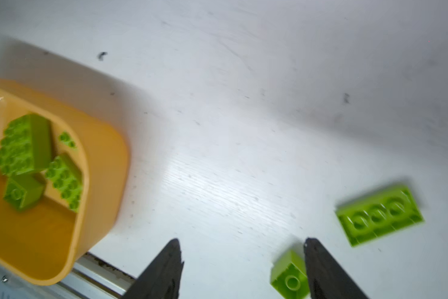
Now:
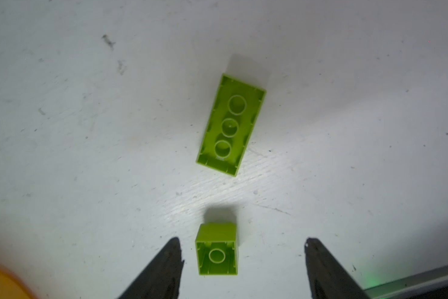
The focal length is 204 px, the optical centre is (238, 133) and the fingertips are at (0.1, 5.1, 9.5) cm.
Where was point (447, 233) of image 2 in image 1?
out of view
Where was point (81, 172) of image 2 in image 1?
[246, 144]
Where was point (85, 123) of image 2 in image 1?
[281, 123]
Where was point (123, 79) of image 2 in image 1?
[331, 125]
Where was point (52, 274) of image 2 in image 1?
[153, 178]
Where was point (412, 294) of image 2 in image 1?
out of view
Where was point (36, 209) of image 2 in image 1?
[192, 135]
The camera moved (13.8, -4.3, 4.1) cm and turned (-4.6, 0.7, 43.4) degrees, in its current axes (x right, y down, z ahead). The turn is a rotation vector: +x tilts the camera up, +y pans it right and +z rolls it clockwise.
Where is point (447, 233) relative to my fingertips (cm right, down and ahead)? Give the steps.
Same point in image 1: out of view, so can't triangulate
Depth ≈ 17.8 cm
Right of the camera ≈ 18.4 cm
Down from the camera ≈ 8.2 cm
Offset = (right, down, depth) - fingertips = (18.4, 8.2, 17.8) - (0.1, 5.1, 9.5) = (18.3, 3.1, 8.3) cm
Between the fingers? no
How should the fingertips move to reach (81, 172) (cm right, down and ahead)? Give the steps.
Same point in image 1: (246, 144)
Lens distortion: small
Corrected for the turn = (246, 144) rotated by (4.6, -0.7, -43.4) degrees = (243, 122)
Shift in x = 243 - 81 = 162 px
Pixels from centre = 243 - 238 = 5 px
Depth = (focal length × move right - pixels from centre × move ahead) / shift = (204 × 13.8 - 5 × 4.1) / 162 = (2815.2 - 20.5) / 162 = 2794.7 / 162 = 17.3 cm
Right of the camera ≈ -13.4 cm
Down from the camera ≈ 3.1 cm
Offset = (right, down, depth) - fingertips = (-13.4, 3.1, 17.3) - (0.1, 5.1, 9.5) = (-13.5, -2.0, 7.8) cm
Between the fingers? no
